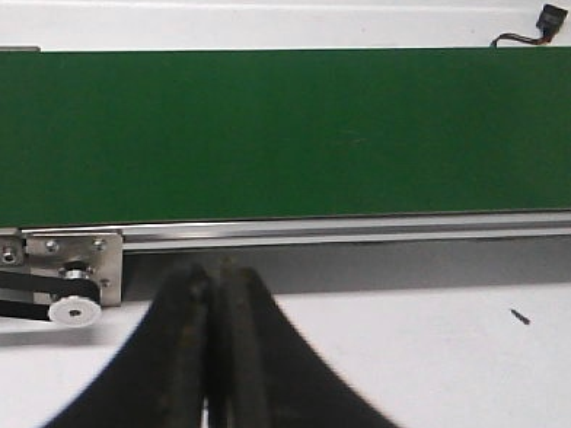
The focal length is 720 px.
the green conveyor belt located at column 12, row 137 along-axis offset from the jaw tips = 12 in.
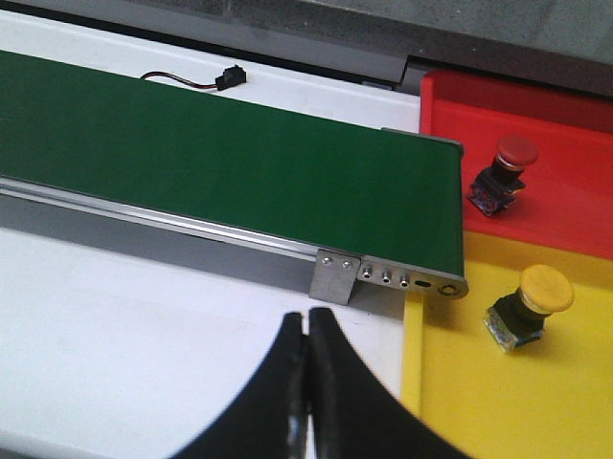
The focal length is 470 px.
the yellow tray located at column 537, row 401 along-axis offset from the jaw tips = 7 in.
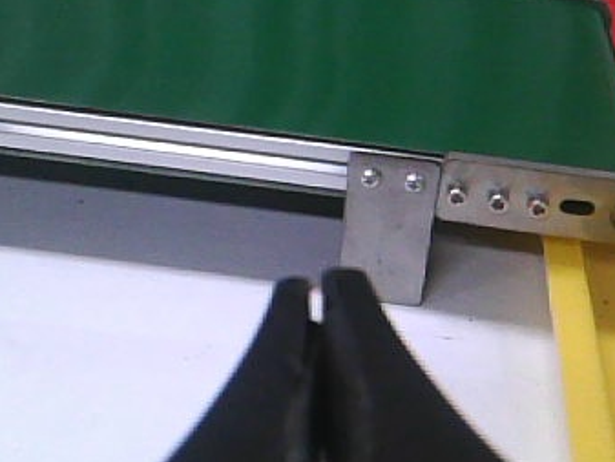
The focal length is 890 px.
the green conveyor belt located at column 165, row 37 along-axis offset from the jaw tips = 11 in.
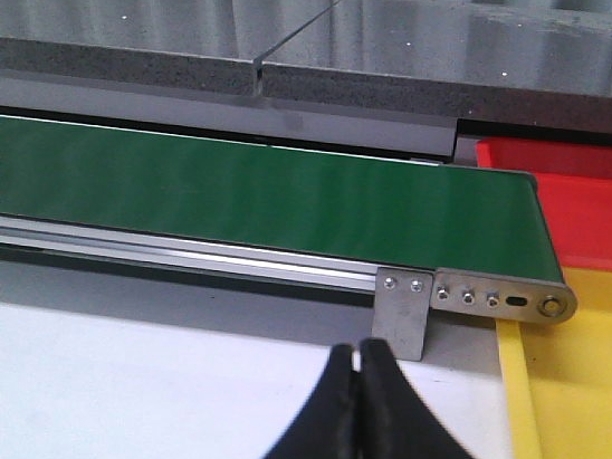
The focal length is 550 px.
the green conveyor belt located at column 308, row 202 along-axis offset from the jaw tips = 10 in.
